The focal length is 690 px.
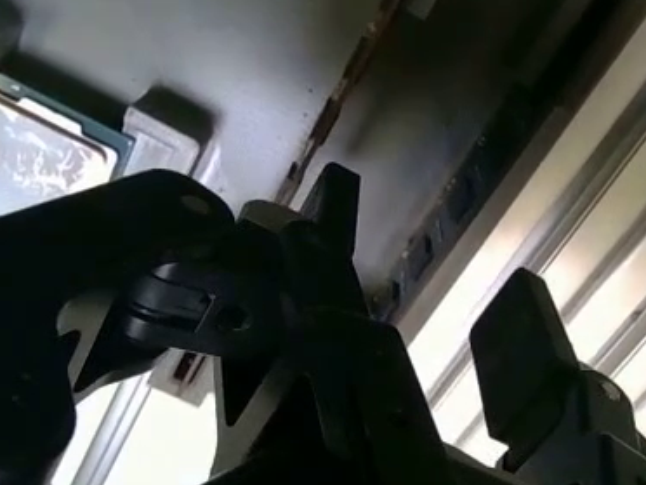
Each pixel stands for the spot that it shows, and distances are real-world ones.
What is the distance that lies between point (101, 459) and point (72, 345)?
15.6 centimetres

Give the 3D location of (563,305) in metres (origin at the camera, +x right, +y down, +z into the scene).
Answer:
(0.068, 0.018, 0.188)

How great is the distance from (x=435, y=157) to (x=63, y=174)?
0.281 ft

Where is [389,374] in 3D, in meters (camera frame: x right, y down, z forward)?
(0.009, 0.017, 0.088)

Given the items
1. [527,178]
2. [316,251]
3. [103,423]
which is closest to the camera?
[316,251]

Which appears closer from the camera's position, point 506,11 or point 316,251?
point 316,251

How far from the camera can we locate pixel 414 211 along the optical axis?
0.168 m

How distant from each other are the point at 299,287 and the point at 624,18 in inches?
3.20

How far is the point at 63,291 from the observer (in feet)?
0.278

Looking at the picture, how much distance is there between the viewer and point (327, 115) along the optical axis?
0.528 ft

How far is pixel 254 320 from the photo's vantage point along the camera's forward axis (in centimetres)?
10.8

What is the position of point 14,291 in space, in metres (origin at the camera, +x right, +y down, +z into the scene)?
(-0.035, 0.006, 0.082)

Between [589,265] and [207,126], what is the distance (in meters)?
0.106

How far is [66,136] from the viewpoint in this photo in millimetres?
160

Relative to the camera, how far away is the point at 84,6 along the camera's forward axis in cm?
15.7

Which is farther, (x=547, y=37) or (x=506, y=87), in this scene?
(x=506, y=87)

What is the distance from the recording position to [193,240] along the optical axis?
0.103 m

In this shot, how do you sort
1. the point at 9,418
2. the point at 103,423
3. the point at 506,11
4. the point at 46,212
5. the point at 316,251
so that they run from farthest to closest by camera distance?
the point at 103,423
the point at 506,11
the point at 316,251
the point at 46,212
the point at 9,418

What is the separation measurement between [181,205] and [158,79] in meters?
0.064

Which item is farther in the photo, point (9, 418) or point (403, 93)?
point (403, 93)

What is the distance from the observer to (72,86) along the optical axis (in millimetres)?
165

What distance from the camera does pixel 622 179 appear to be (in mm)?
171

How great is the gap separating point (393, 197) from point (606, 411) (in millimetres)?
78
